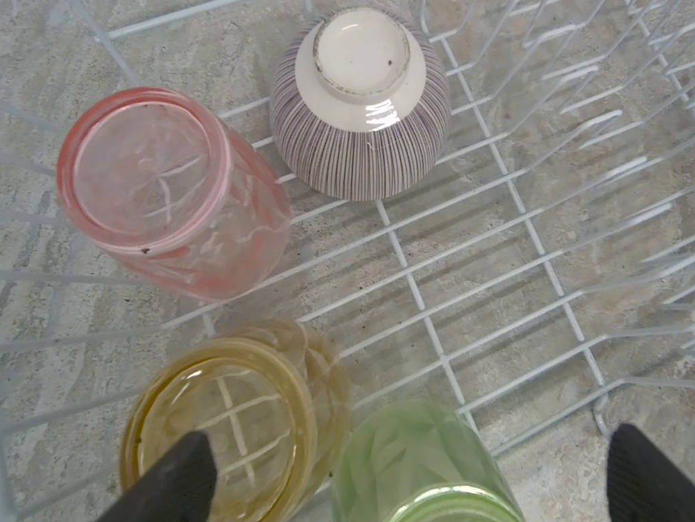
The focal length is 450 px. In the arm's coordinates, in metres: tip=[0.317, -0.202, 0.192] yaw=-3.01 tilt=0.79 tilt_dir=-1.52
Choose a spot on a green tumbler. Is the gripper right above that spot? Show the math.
Green tumbler: at (423, 487)
Where the gripper would land: (375, 396)
Gap right in the image ≈ 0.015 m
Gap up in the image ≈ -0.022 m
Image right, in the arm's axes = (cos(yaw), sin(yaw)) = (cos(-3.01), sin(-3.01)) = (-0.991, -0.131)
Image up, in the arm's axes = (-sin(yaw), cos(yaw)) = (0.131, -0.991)
Move = gap right * image right + gap up * image up = 0.015 * (-0.991, -0.131) + (-0.022) * (0.131, -0.991) = (-0.018, 0.020) m
Goal = tip + move = (0.317, -0.202) + (-0.018, 0.020) = (0.299, -0.182) m
Distance to move = sqrt((-0.018)^2 + 0.020^2) = 0.027 m
Lined up (within 0.02 m)? 0.027 >= 0.02, so no
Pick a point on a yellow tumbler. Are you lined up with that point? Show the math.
Yellow tumbler: at (242, 431)
Where the gripper would land: (375, 396)
Gap right in the image ≈ -0.048 m
Gap up in the image ≈ -0.004 m
Image right, in the arm's axes = (cos(yaw), sin(yaw)) = (cos(-3.01), sin(-3.01)) = (-0.991, -0.131)
Image up, in the arm's axes = (-sin(yaw), cos(yaw)) = (0.131, -0.991)
Move = gap right * image right + gap up * image up = -0.048 * (-0.991, -0.131) + (-0.004) * (0.131, -0.991) = (0.047, 0.010) m
Goal = tip + move = (0.317, -0.202) + (0.047, 0.010) = (0.364, -0.192) m
Distance to move = sqrt(0.047^2 + 0.010^2) = 0.048 m
Lined up (within 0.02 m)? 0.048 >= 0.02, so no
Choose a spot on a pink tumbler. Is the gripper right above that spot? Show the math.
Pink tumbler: at (166, 193)
Where the gripper would land: (375, 396)
Gap right in the image ≈ -0.083 m
Gap up in the image ≈ 0.075 m
Image right, in the arm's axes = (cos(yaw), sin(yaw)) = (cos(-3.01), sin(-3.01)) = (-0.991, -0.131)
Image up, in the arm's axes = (-sin(yaw), cos(yaw)) = (0.131, -0.991)
Move = gap right * image right + gap up * image up = -0.083 * (-0.991, -0.131) + 0.075 * (0.131, -0.991) = (0.092, -0.063) m
Goal = tip + move = (0.317, -0.202) + (0.092, -0.063) = (0.409, -0.265) m
Distance to move = sqrt(0.092^2 + (-0.063)^2) = 0.112 m
Lined up (within 0.02 m)? 0.112 >= 0.02, so no
